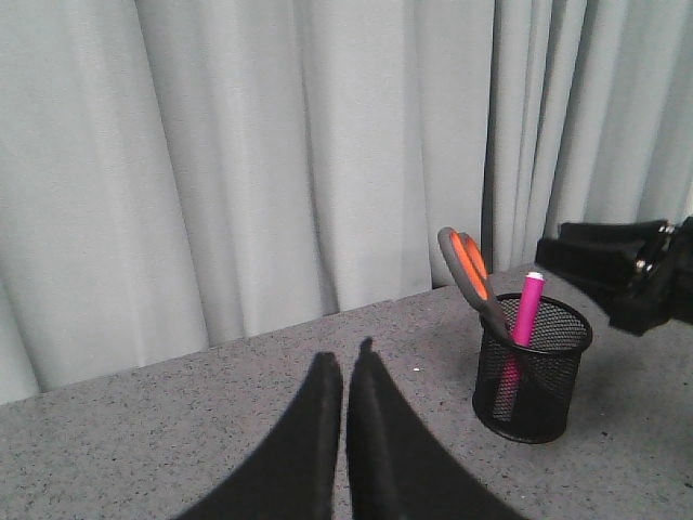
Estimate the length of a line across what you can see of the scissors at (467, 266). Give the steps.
Real span: about 8.6 cm
Opposite edges: (452, 229), (491, 326)
Apparent span = sqrt((491 - 452)^2 + (326 - 229)^2) = 105 px
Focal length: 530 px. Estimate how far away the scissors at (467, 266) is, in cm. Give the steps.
Depth = focal length * real span / apparent span = 530 * 8.6 / 105 = 43.4 cm
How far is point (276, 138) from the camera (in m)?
0.521
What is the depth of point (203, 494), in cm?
40.7
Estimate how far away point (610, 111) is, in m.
0.722
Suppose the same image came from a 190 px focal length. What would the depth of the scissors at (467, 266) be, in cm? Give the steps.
Depth = focal length * real span / apparent span = 190 * 8.6 / 105 = 15.6 cm
